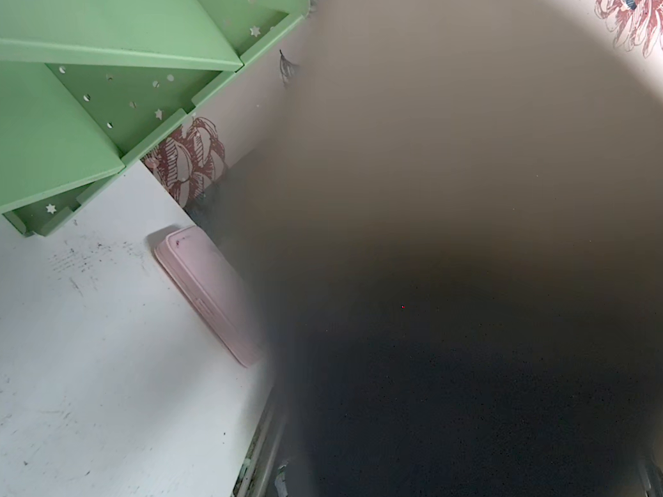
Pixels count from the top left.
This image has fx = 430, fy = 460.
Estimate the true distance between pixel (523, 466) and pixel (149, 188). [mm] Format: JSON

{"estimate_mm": 708}

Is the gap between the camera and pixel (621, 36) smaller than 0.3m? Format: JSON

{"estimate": false}

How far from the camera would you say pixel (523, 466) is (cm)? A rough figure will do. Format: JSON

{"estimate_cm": 7}

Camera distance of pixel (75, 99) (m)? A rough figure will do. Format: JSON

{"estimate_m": 0.45}

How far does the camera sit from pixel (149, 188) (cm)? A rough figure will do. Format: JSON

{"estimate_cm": 70}

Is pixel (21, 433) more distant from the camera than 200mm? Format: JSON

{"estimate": true}

